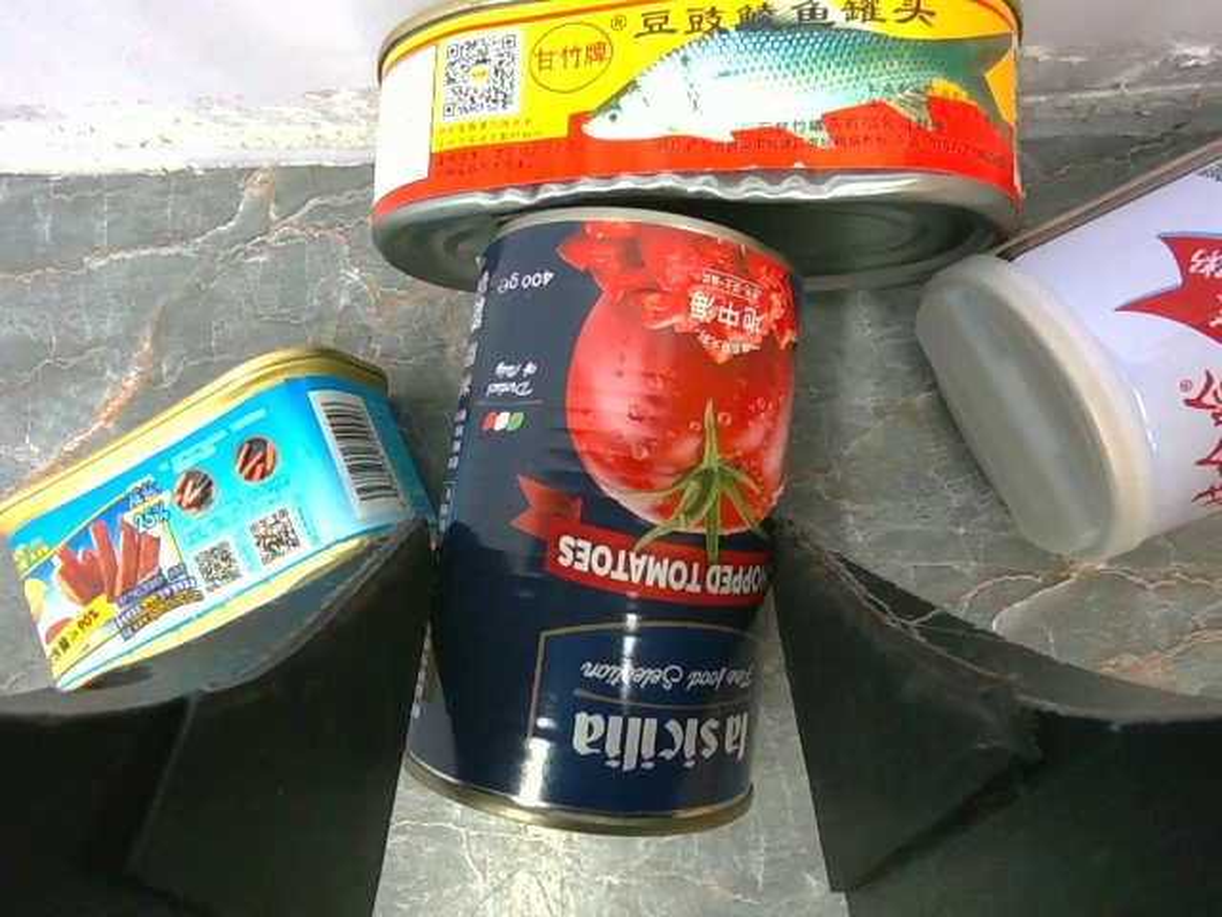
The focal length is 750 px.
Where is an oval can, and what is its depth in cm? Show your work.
Pixel: (249, 488)
Edge pixels: (28, 597), (393, 413)
Size in the image = sqrt((393 - 28)^2 + (597 - 413)^2) = 409 px
Actual size ≈ 9.5 cm
Depth = focal length * actual size / size in the image = 750 * 9.5 / 409 = 17.4 cm
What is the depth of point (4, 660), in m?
0.235
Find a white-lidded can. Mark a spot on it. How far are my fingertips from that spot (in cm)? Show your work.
Where the fingertips would meet: pixel (601, 545), depth ≈ 14.9 cm
White-lidded can: pixel (1072, 342), depth ≈ 12.5 cm
Forward = object depth - fingertip depth = 12.5 - 14.9 = -2.4 cm
Right of the fingertips ≈ 8.0 cm
Down from the fingertips ≈ -3.7 cm
Distance = sqrt(forward^2 + right^2 + down^2) = sqrt((-2.4)^2 + 8.0^2 + (-3.7)^2) = 9.1 cm
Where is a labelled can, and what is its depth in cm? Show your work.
Pixel: (617, 472)
Edge pixels: (573, 827), (639, 210)
Size in the image = sqrt((639 - 573)^2 + (827 - 210)^2) = 621 px
Actual size ≈ 10.7 cm
Depth = focal length * actual size / size in the image = 750 * 10.7 / 621 = 12.9 cm
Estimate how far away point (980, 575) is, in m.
0.182
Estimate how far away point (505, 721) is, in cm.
12.7
